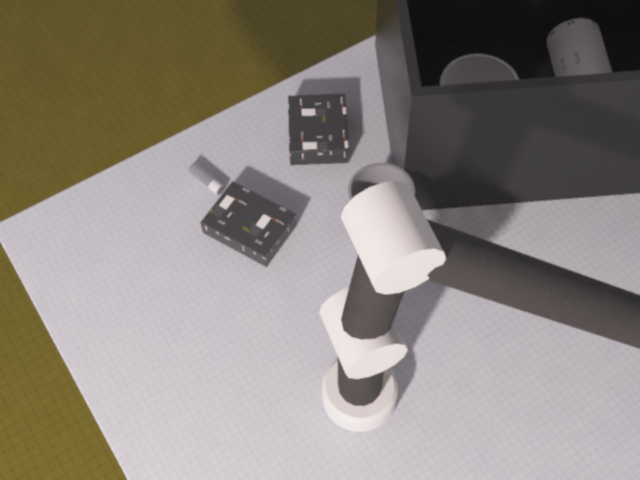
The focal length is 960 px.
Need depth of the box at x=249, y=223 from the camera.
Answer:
Somewhere near 1.111 m.
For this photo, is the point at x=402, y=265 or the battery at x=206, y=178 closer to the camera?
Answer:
The point at x=402, y=265, I think.
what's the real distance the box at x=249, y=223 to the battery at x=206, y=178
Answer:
My estimate is 0.091 m.
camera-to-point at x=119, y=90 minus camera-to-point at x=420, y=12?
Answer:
Roughly 0.990 m farther from the camera.
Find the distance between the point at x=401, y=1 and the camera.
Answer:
The point at x=401, y=1 sits about 1.018 m away.
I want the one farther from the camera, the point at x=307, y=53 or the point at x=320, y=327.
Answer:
Probably the point at x=307, y=53.
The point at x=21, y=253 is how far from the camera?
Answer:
Depth: 1.126 m.
